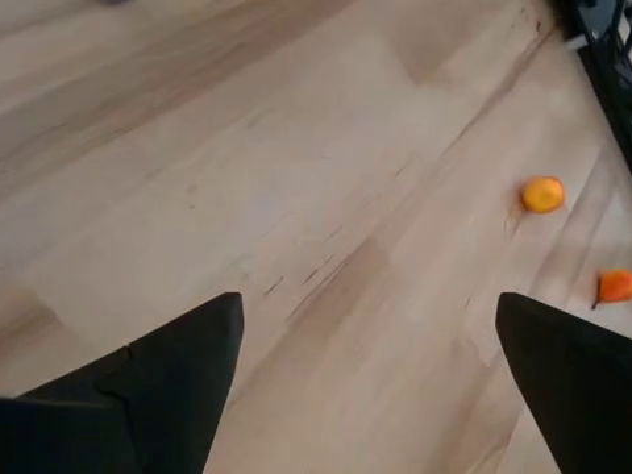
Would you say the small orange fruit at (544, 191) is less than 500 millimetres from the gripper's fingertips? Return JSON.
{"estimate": true}
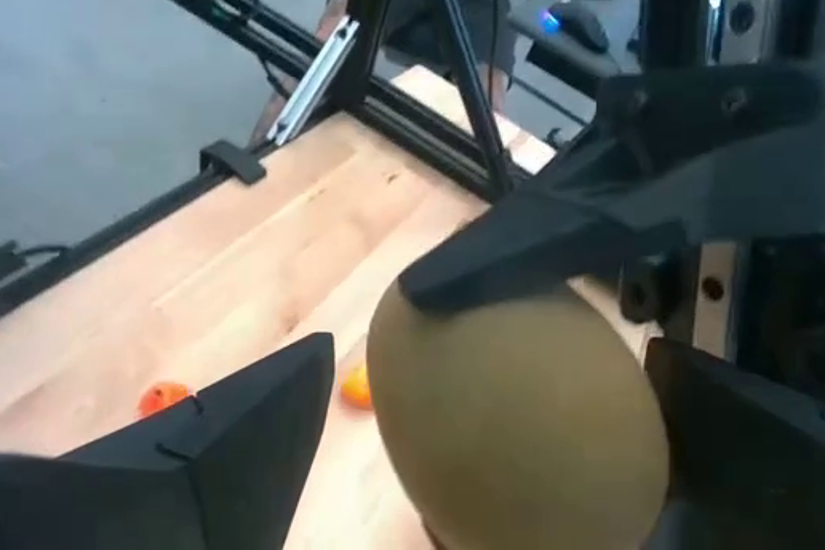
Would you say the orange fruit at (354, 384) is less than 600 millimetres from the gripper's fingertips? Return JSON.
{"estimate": true}
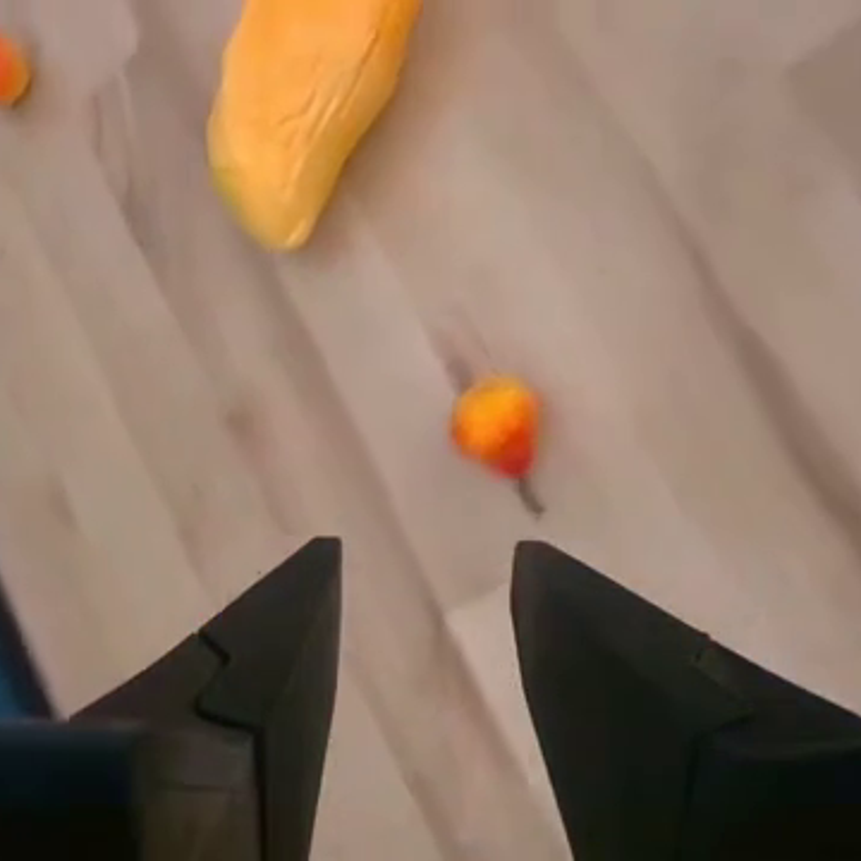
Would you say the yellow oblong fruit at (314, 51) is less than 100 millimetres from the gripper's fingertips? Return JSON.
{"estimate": false}
